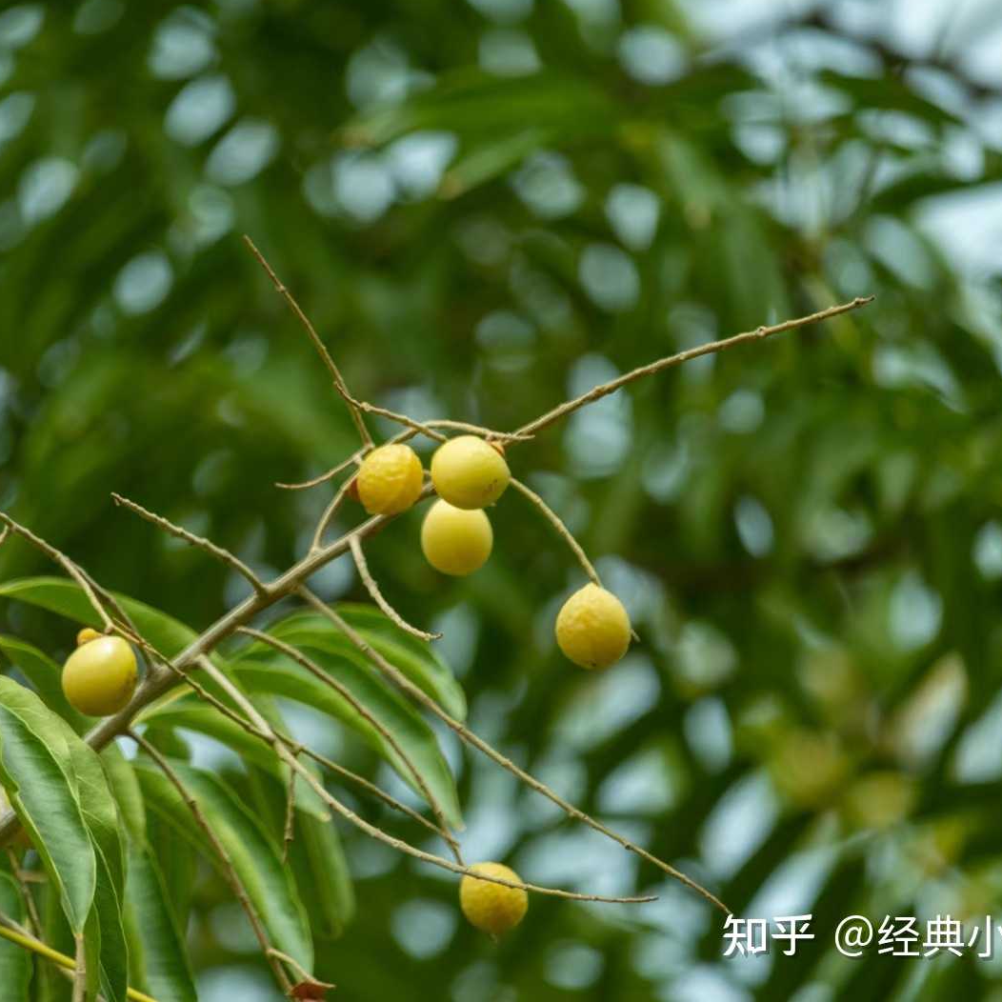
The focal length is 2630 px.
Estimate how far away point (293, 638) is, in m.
0.847
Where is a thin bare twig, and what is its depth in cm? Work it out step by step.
Position in the image: (490, 750)
Opposite edges: (296, 589), (728, 910)
Apparent size = √((728 − 296)² + (910 − 589)²) = 538 px
Real size ≈ 14.3 cm
Distance = focal length × real size / apparent size = 2630 × 14.3 / 538 = 69.9 cm
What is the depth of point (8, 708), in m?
0.703
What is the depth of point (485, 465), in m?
0.720
